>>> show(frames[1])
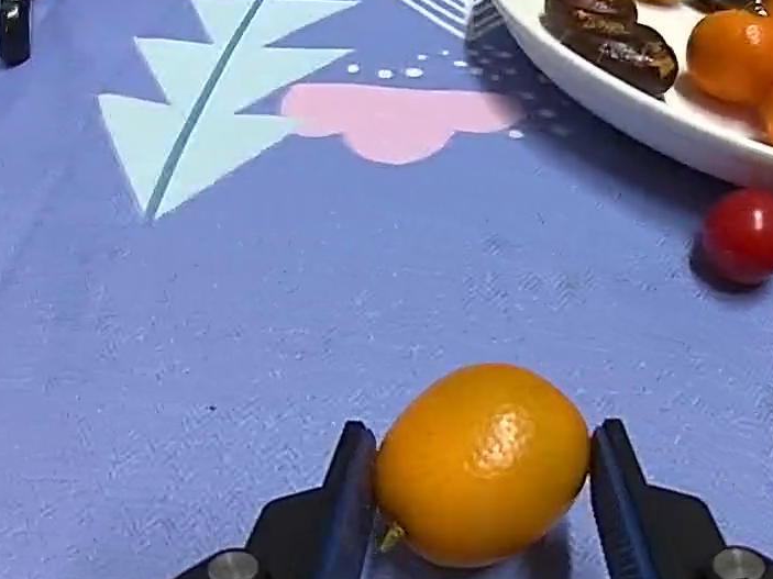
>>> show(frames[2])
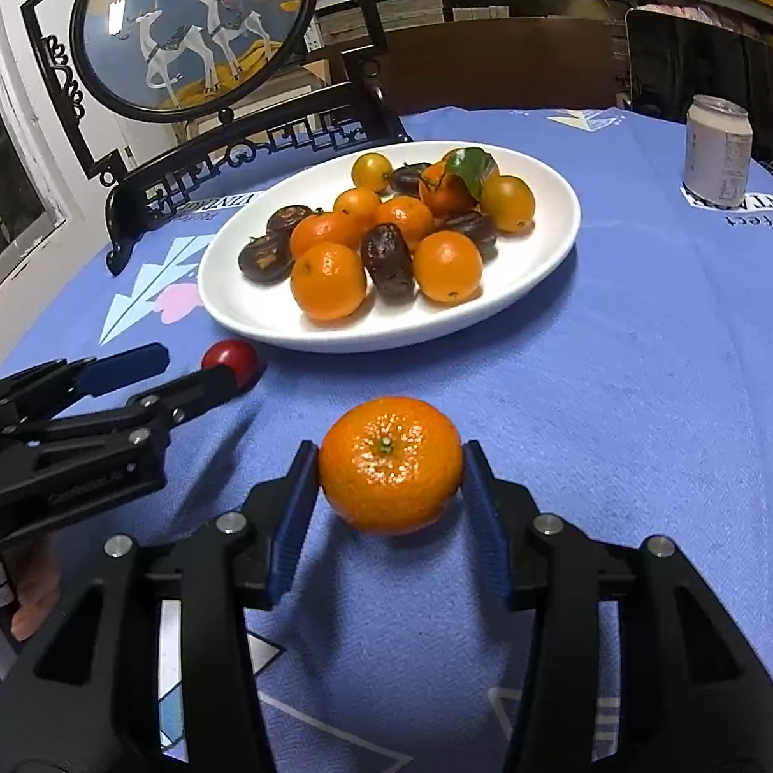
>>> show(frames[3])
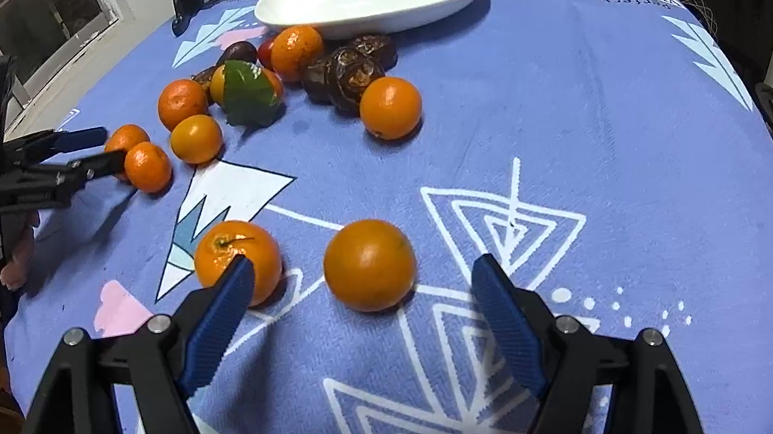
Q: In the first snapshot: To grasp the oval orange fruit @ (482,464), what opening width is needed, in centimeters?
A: Roughly 3.4 cm.
